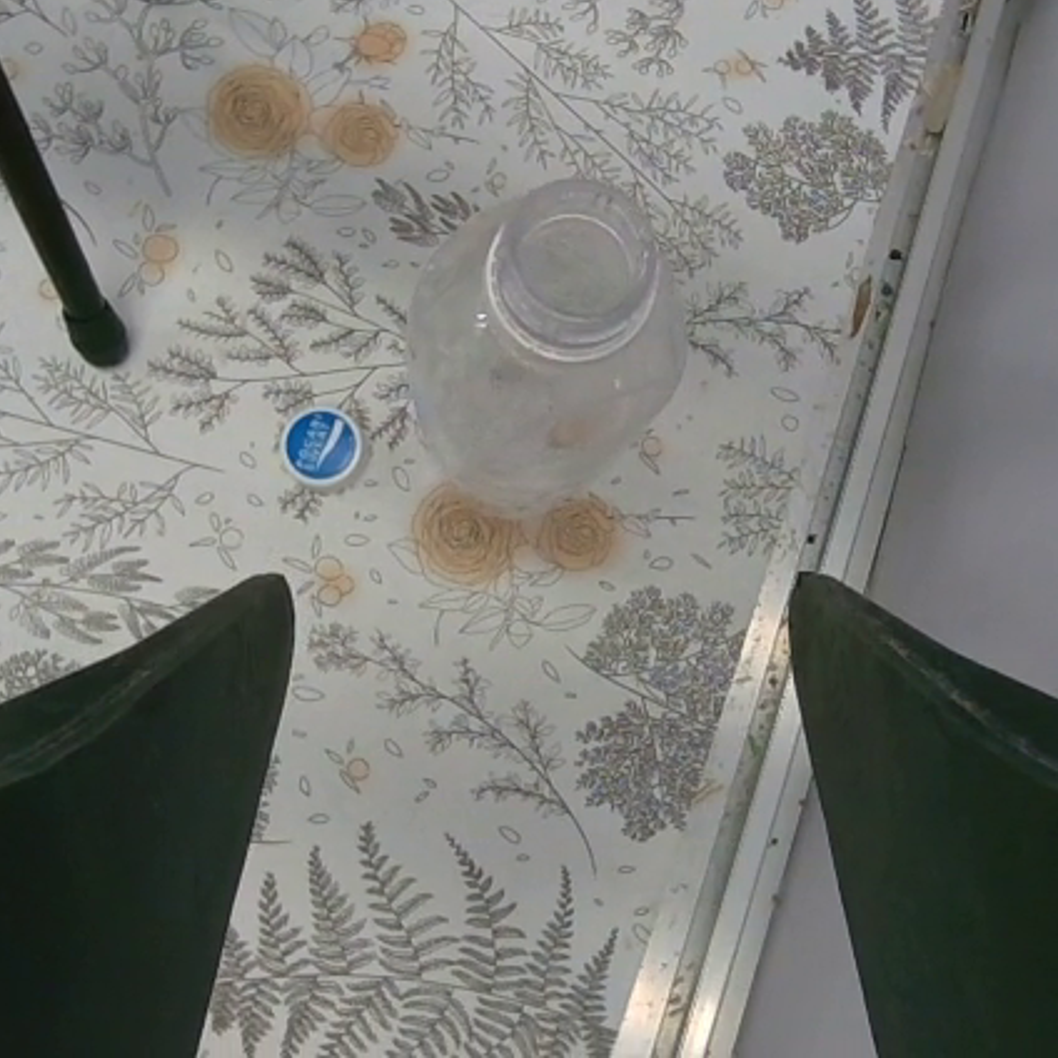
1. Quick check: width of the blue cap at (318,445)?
approx. 29 millimetres
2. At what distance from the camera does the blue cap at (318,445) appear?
approx. 347 millimetres
